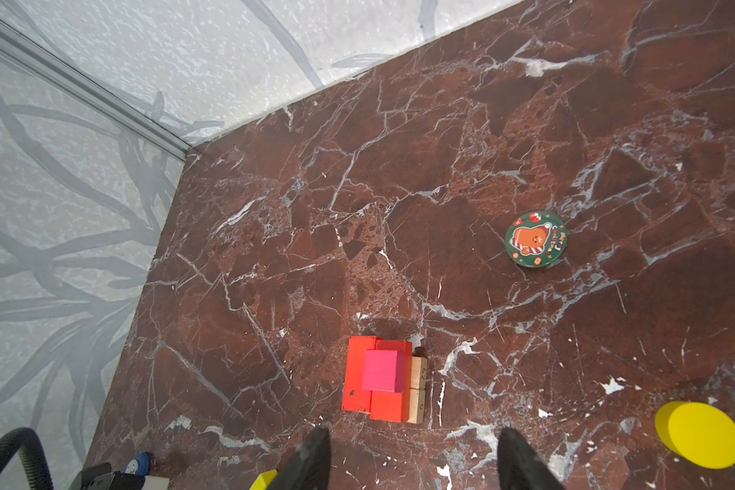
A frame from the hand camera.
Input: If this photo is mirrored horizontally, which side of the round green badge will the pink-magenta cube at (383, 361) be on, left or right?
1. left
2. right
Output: 2
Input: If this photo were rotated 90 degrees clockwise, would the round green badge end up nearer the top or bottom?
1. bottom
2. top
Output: 1
